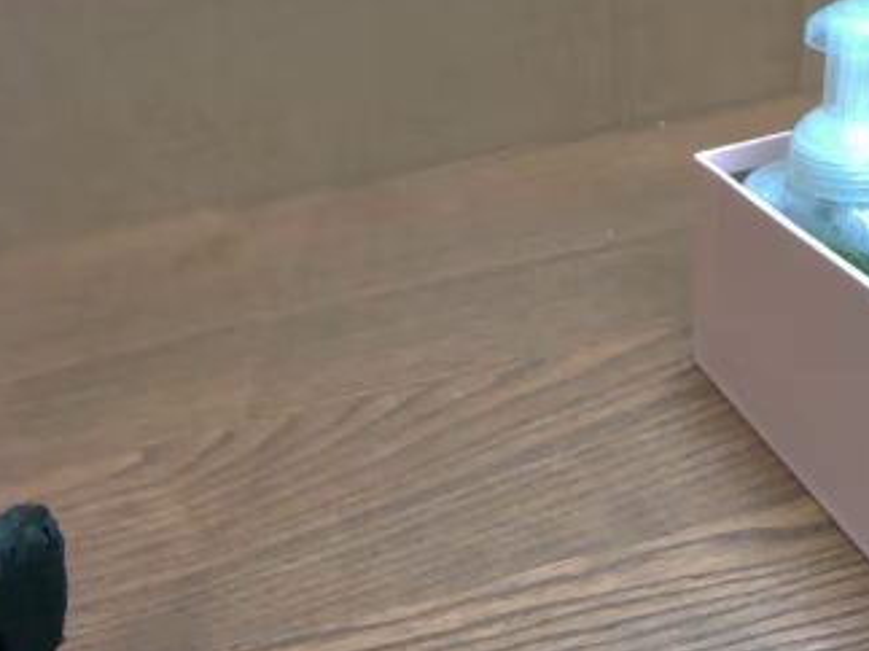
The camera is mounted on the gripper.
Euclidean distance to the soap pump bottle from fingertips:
23.1 centimetres
